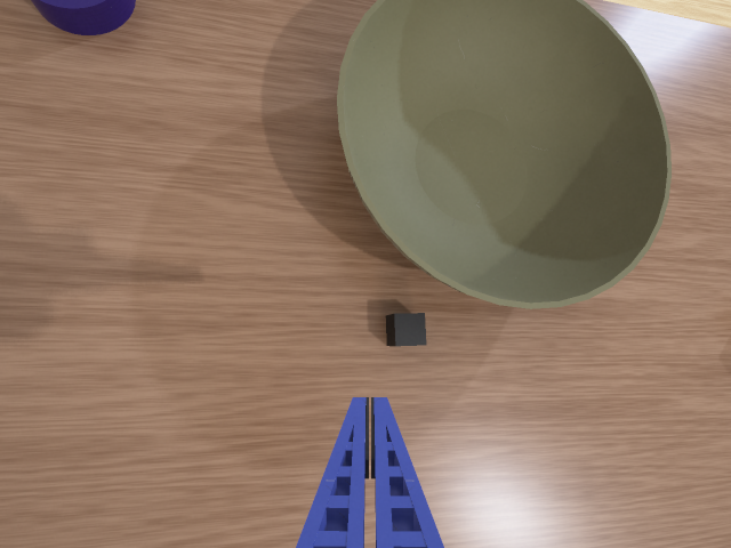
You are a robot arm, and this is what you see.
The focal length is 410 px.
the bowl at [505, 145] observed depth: 27 cm
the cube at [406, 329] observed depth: 22 cm
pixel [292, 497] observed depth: 21 cm
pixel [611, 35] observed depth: 24 cm
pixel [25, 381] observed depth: 19 cm
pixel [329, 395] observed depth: 22 cm
